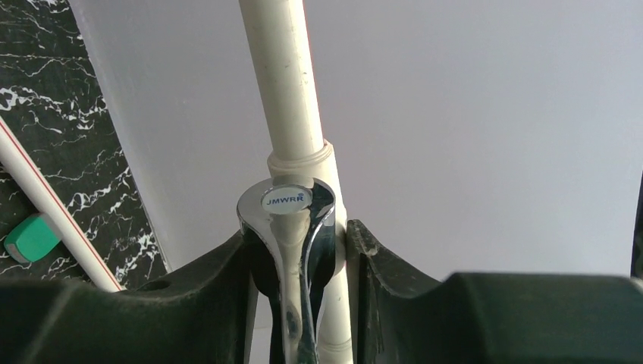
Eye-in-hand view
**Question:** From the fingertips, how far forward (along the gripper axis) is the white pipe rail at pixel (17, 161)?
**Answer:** 18.5 cm

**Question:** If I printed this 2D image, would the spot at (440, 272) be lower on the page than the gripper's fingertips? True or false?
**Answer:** True

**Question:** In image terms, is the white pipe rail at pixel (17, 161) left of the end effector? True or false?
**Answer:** True

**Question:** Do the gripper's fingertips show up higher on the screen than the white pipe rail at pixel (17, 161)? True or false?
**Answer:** False

